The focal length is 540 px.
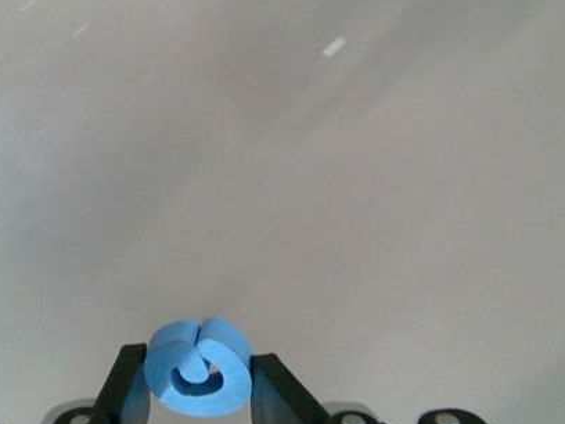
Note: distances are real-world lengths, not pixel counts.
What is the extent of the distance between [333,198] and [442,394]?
158 mm

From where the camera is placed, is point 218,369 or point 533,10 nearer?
point 218,369

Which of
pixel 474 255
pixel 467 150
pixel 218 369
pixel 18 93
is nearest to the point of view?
pixel 218 369

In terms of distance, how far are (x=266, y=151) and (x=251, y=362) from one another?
0.121 m

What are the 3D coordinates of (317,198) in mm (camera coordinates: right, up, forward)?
(17, 7, 265)

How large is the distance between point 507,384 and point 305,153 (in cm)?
20.8

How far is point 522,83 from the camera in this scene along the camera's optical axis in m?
0.255

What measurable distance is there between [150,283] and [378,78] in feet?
0.491

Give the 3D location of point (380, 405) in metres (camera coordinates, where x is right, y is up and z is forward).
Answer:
(0.059, -0.117, 0.339)

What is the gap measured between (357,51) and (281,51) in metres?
0.034

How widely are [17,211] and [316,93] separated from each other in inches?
5.85

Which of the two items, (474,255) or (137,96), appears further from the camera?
(474,255)

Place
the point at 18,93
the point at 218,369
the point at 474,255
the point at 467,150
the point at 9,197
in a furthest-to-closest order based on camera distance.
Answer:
the point at 474,255
the point at 467,150
the point at 9,197
the point at 18,93
the point at 218,369

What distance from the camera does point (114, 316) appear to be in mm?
277

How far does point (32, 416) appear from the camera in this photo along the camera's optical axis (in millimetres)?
300

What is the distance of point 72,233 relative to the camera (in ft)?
0.824

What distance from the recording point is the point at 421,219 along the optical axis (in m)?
0.281

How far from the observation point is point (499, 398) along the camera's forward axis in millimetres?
352

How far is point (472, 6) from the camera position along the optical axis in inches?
9.22

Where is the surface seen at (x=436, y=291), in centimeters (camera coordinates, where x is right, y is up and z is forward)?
(8.4, -4.3, 30.5)

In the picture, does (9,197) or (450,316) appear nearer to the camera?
(9,197)

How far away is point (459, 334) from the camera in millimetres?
323

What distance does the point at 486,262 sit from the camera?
11.86 inches
